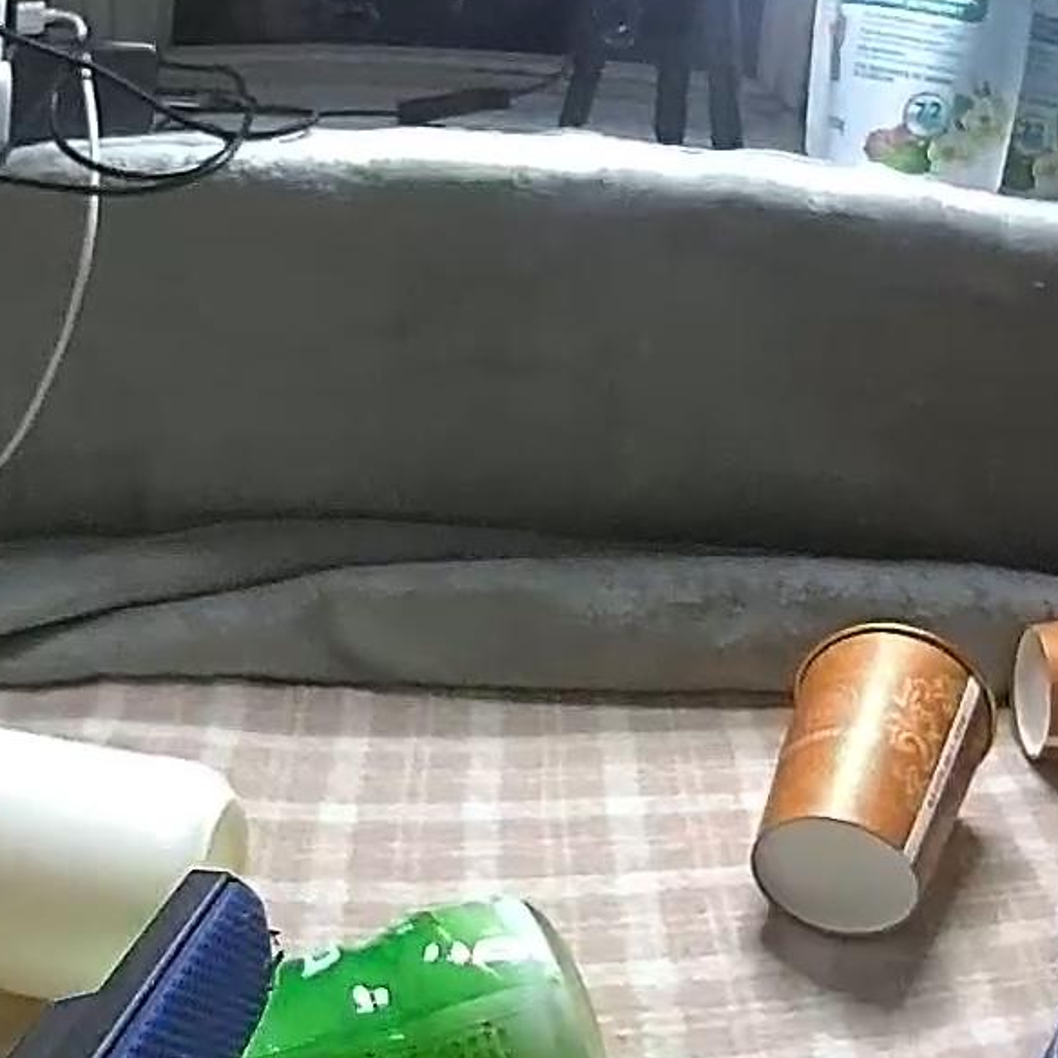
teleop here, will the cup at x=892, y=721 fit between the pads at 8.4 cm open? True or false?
true
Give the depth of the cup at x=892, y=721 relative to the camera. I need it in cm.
Roughly 33.6 cm.
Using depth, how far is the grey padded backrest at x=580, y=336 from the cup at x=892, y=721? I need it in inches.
Close to 7.3 in.
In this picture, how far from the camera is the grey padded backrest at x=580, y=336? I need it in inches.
Approximately 16.3 in.
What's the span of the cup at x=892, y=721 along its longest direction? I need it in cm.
10.1 cm.
